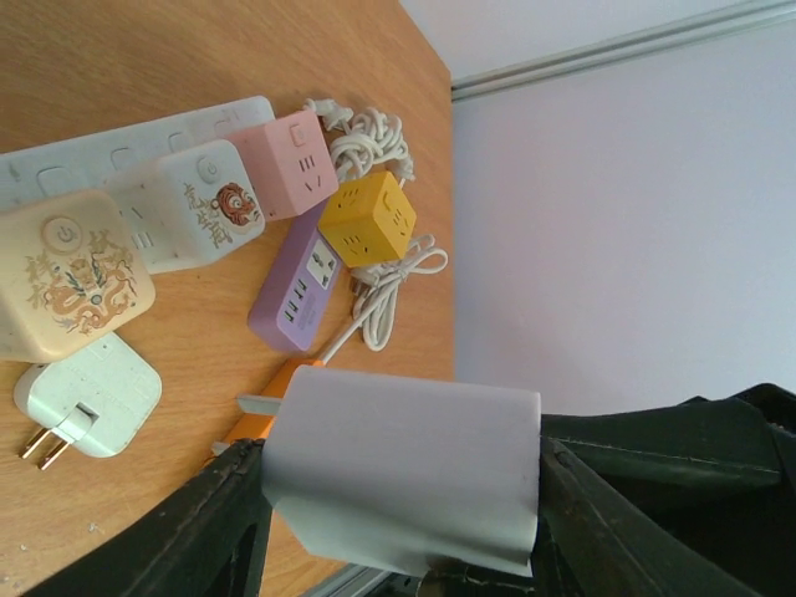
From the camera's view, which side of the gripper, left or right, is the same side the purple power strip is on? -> left
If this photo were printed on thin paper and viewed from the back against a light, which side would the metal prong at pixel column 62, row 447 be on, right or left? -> right
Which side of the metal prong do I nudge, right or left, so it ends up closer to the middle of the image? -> left
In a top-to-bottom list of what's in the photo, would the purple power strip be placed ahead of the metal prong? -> yes
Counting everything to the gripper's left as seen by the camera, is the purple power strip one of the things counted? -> yes
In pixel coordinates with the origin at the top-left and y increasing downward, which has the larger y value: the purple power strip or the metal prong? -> the metal prong
